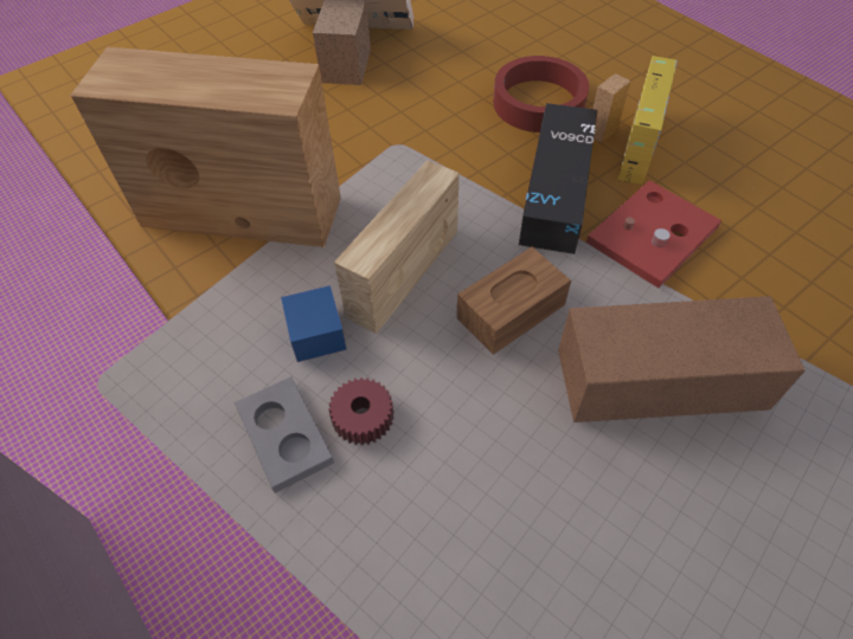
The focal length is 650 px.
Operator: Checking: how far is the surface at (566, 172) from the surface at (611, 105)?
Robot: 9.7cm
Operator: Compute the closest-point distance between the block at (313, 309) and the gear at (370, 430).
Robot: 3.7cm
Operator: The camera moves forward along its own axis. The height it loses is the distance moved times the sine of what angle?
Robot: 55 deg
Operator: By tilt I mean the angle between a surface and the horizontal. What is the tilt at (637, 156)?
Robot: 90 deg
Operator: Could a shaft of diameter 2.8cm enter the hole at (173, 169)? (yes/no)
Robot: Yes
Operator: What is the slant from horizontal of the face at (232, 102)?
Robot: 0 deg
